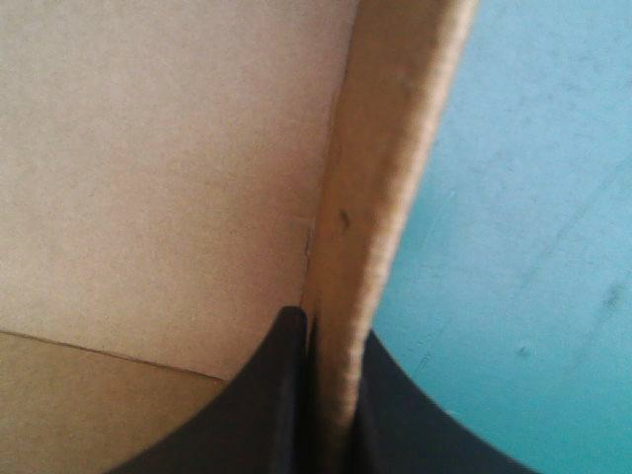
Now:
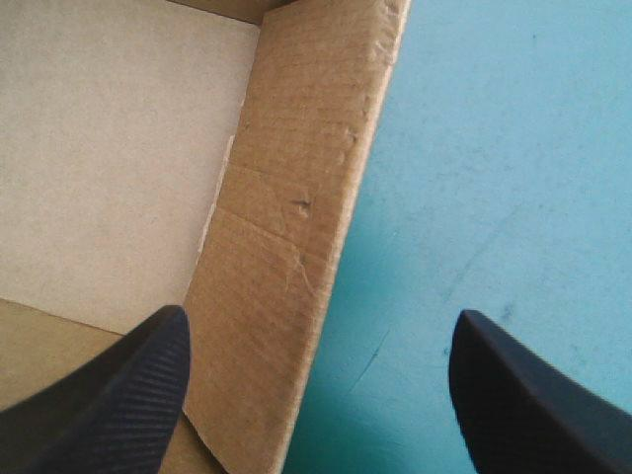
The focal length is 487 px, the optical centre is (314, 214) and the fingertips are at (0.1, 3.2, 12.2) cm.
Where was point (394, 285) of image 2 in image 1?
[452, 267]
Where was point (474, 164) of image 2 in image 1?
[579, 80]
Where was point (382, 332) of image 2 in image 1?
[434, 330]
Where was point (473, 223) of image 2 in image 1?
[572, 172]
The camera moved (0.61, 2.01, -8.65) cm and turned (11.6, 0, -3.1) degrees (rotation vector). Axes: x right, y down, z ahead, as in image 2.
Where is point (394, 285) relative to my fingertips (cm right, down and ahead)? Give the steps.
Match in image 1: (452, 267)
Lens distortion: small
Corrected for the turn = (452, 267) rotated by (-11.6, 0, 3.1) degrees = (452, 378)
Parallax in y = 378 - 285 = 93 px
Pixels from centre = 378 - 214 = 164 px
Depth = (focal length * move down - pixels from centre * move ahead) / parallax = (487 * 2.01 - 164 * (-8.65)) / 93 = (978.87 - (-1418.6)) / 93 = 2397.47 / 93 = 25.8 cm
Right of the camera = (x - centre x) * depth / focal length = (394 - 314) * 25.8 / 487 = 4.2 cm
Down from the camera = (y - centre y) * depth / focal length = (285 - 214) * 25.8 / 487 = 3.8 cm
Offset = (right, down, depth) - fingertips = (4.2, 3.8, 25.8) - (0.1, 3.2, 12.2) = (4.1, 0.6, 13.6) cm
If I closed now, would that point be between the fingertips? no
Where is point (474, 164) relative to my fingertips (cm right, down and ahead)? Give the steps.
Match in image 1: (579, 80)
Lens distortion: small
Corrected for the turn = (579, 80) rotated by (-11.6, 0, 3.1) degrees = (575, 196)
Parallax in x = 575 - 474 = 101 px
Pixels from centre = 575 - 314 = 261 px
Depth = (focal length * move right - pixels from centre * move ahead) / parallax = (487 * 0.61 - 261 * (-8.65)) / 101 = (297.07 - (-2257.65)) / 101 = 2554.72 / 101 = 25.3 cm
Right of the camera = (x - centre x) * depth / focal length = (474 - 314) * 25.3 / 487 = 8.3 cm
Down from the camera = (y - centre y) * depth / focal length = (164 - 214) * 25.3 / 487 = -2.6 cm
Offset = (right, down, depth) - fingertips = (8.3, -2.6, 25.3) - (0.1, 3.2, 12.2) = (8.2, -5.8, 13.1) cm
If I closed now, would that point be between the fingertips? no
